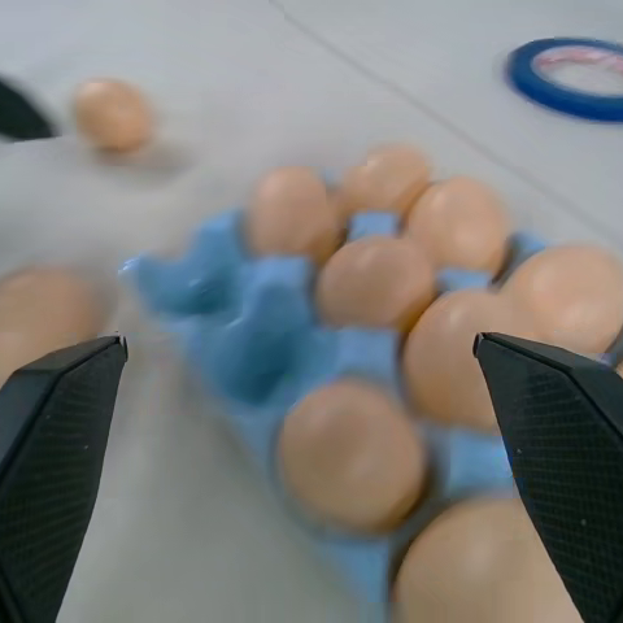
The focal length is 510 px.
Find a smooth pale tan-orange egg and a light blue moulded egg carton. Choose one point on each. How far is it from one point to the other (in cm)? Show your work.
Smooth pale tan-orange egg: at (352, 453), depth ≈ 13.2 cm
Light blue moulded egg carton: at (239, 312), depth ≈ 19.5 cm
Offset in the image plane ≈ 5.0 cm
Depth offset = 19.5 - 13.2 = 6.3 cm
Straight-line distance = √(offset in the image plane² + depth offset²) = √(5.0² + 6.3²) = 8.0 cm
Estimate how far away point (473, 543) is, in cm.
11.6
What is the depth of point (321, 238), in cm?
20.4
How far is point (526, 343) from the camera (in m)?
0.092
